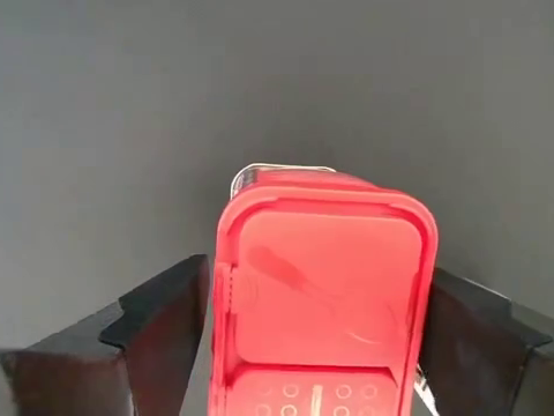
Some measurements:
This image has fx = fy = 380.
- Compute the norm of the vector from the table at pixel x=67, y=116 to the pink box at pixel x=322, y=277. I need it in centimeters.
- 12 centimeters
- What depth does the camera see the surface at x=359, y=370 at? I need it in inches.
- 3 inches
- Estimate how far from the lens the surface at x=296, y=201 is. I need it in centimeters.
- 8 centimeters
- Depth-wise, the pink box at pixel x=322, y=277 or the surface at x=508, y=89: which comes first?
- the pink box at pixel x=322, y=277
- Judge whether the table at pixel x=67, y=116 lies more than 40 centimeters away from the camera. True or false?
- false
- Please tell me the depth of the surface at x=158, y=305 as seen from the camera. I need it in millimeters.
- 72 millimeters
